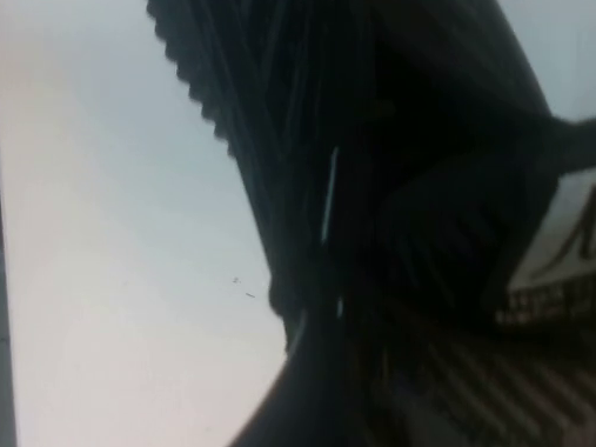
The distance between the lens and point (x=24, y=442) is 36 cm.
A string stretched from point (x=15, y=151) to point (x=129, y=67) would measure 8 cm.
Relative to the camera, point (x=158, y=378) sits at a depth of 37 cm.
